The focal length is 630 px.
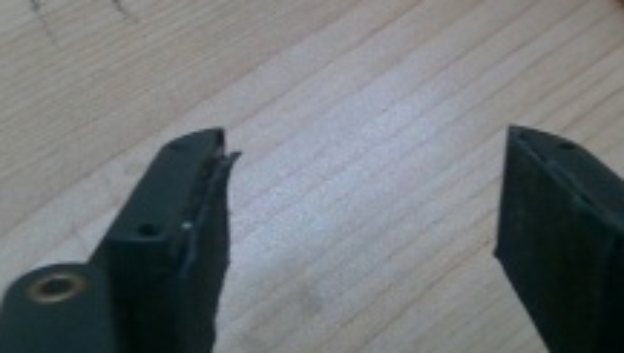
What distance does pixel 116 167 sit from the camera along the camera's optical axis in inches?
6.39

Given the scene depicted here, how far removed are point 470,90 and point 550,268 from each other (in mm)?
92

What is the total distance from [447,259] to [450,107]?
1.63 inches

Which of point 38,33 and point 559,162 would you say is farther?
point 38,33

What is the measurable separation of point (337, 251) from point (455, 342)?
36 millimetres

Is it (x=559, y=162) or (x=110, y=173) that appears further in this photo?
(x=110, y=173)

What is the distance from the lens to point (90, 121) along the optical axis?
166 mm

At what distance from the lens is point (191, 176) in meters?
0.087

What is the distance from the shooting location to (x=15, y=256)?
155 mm

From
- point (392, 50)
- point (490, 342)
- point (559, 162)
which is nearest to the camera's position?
point (559, 162)

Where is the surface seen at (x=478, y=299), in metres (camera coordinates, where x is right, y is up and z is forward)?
(0.041, -0.030, 0.156)

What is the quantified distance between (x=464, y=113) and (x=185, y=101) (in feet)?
0.248

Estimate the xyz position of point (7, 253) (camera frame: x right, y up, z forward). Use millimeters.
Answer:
(-76, -19, 156)

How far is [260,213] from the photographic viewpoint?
16.0cm

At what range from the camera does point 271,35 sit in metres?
0.174

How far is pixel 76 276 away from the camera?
0.070m

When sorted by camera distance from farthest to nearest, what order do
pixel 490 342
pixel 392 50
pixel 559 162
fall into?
pixel 392 50 → pixel 490 342 → pixel 559 162

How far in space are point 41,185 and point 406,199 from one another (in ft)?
0.310

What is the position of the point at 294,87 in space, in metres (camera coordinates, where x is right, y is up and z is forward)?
(-0.005, 0.025, 0.170)

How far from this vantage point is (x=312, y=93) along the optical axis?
169 mm

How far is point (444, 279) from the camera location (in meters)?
0.157

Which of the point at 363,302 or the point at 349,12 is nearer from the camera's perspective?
the point at 363,302

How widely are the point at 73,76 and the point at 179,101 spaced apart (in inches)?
1.21
